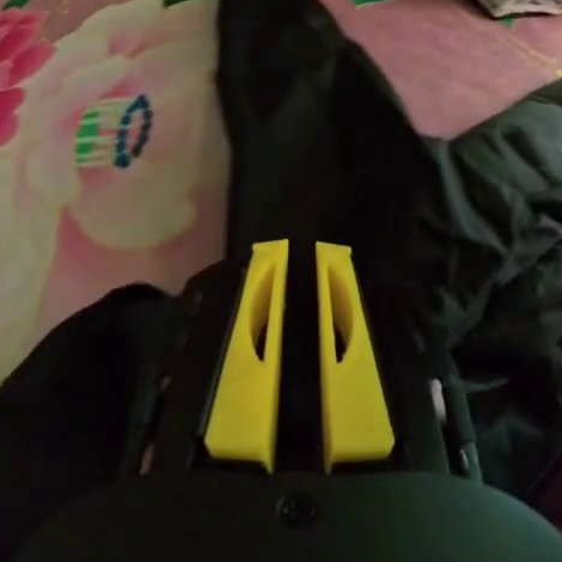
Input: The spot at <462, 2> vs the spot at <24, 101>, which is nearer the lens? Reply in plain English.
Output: That would be the spot at <24, 101>.
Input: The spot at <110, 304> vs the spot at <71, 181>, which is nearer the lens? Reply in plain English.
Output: That would be the spot at <110, 304>.
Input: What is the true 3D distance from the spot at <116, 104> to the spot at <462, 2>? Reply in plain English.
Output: Looks like 63.2 cm.
